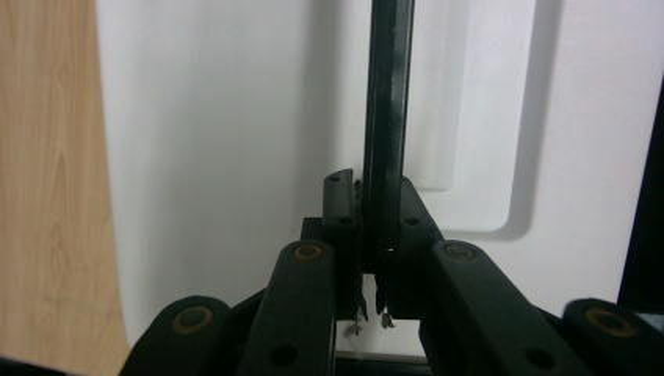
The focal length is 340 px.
Operator: Depth to the thin black handle bar at (389, 94), please.
Robot: 7.6 centimeters.
Operator: From the camera's point of view, is the surface at (567, 149) more than 40 centimeters away? Reply YES or NO.
Robot: NO.
Operator: 10 centimeters: is the surface at (83, 221) farther than that from the camera? Reply YES or NO.
Robot: YES.
